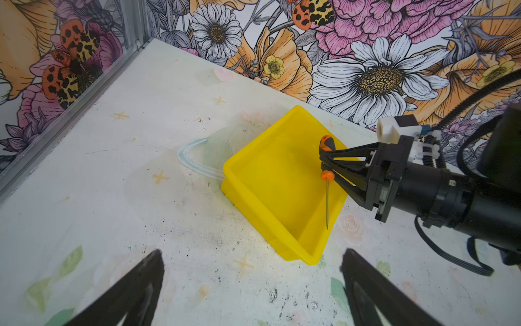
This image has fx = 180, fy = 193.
[request] how far r the fingers from the yellow bin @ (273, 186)
Use cm.
[reply] 27.5 centimeters
[request] Looking at this photo, what's the depth of the screwdriver (cm)?
[reply] 30.0 centimeters
